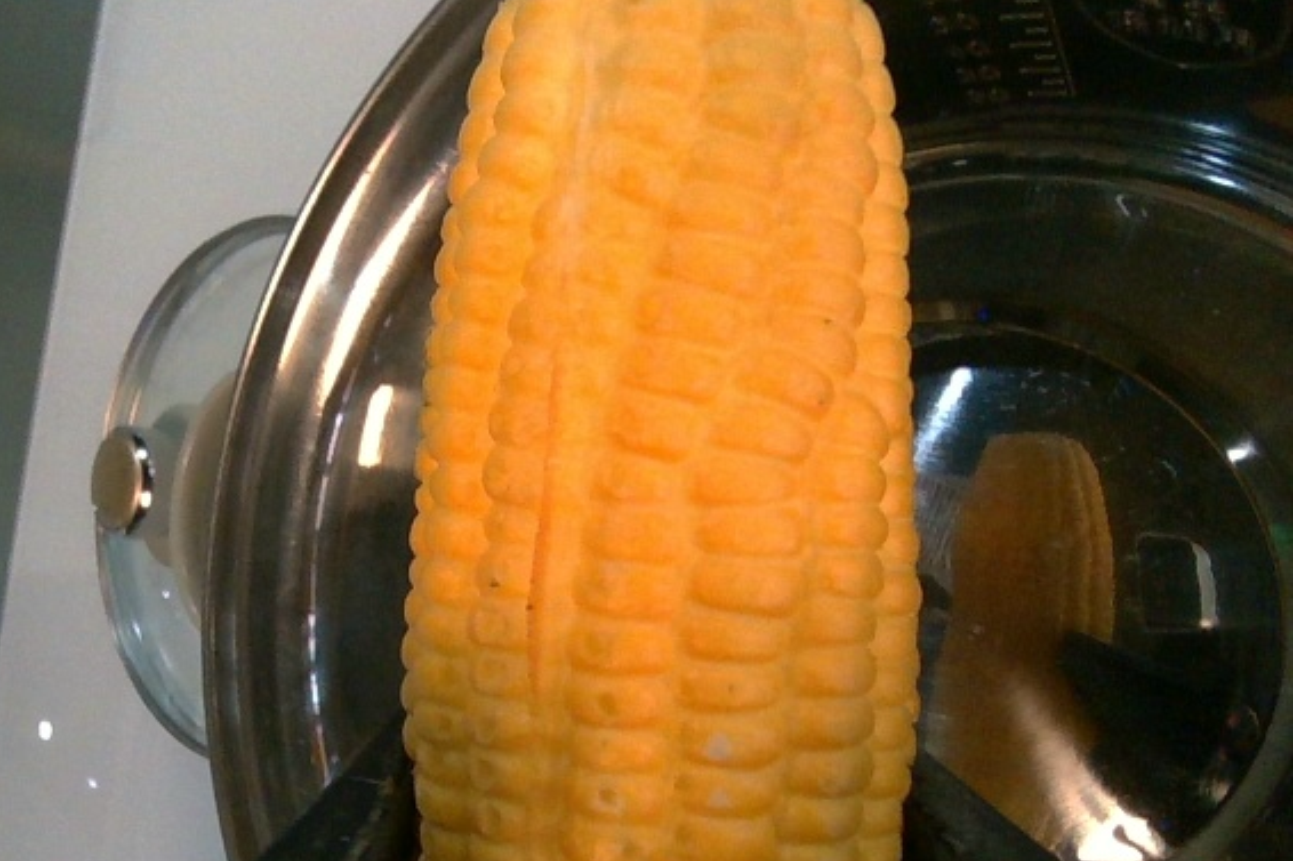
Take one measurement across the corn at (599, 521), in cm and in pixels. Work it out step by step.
True size ≈ 4.3 cm
Endpoints: (416, 519), (914, 527)
Size in pixels = √((914 - 416)² + (527 - 519)²) = 498 px
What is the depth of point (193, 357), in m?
0.453
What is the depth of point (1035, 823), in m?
0.182
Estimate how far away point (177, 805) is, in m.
0.442
